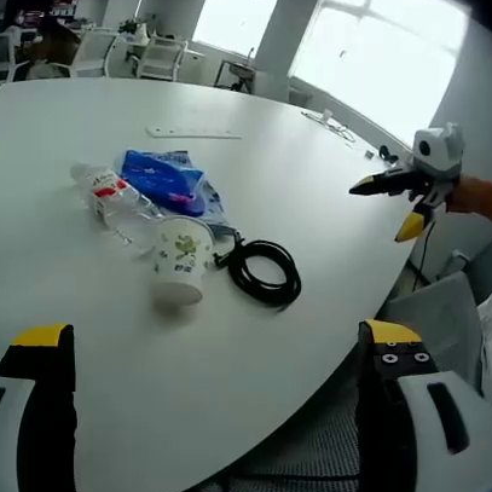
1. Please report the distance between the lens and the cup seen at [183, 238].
10.4 in
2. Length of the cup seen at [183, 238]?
3.8 in
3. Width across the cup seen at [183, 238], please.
2.2 in
